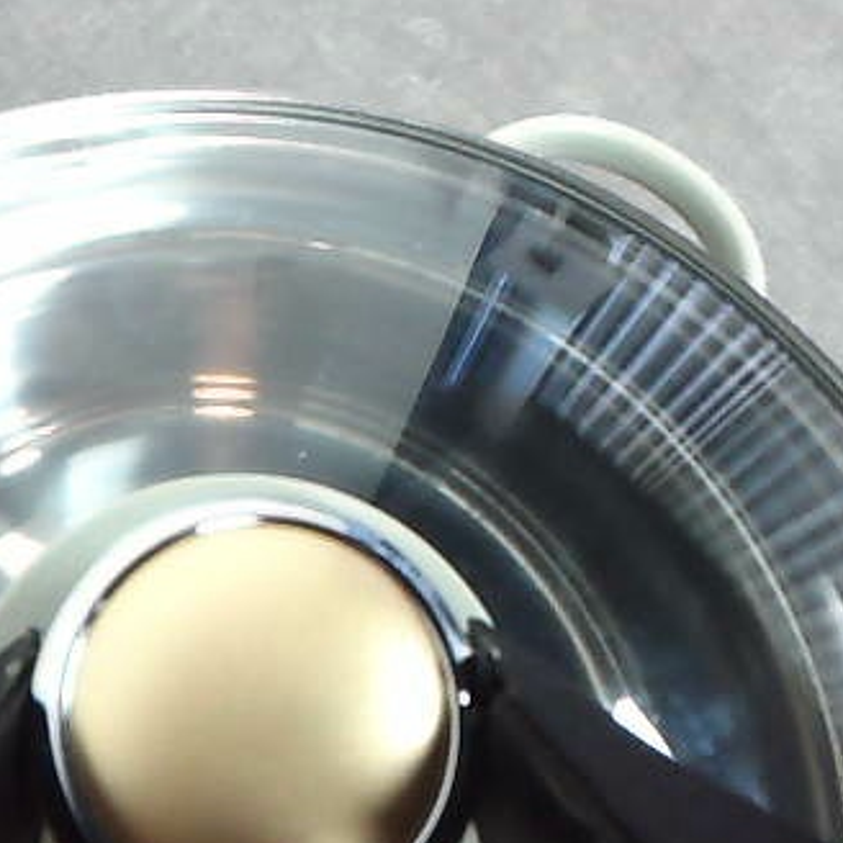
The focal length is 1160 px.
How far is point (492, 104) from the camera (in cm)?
38.7
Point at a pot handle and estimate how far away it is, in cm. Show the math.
Position in the image: (648, 170)
Edges: (535, 116), (756, 242)
Size in pixels = √((756 - 535)² + (242 - 116)²) = 254 px
Physical size ≈ 5.1 cm
Depth = focal length × physical size / size in pixels = 1160 × 5.1 / 254 = 23.3 cm
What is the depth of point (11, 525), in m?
0.230
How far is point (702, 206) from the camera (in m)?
0.237
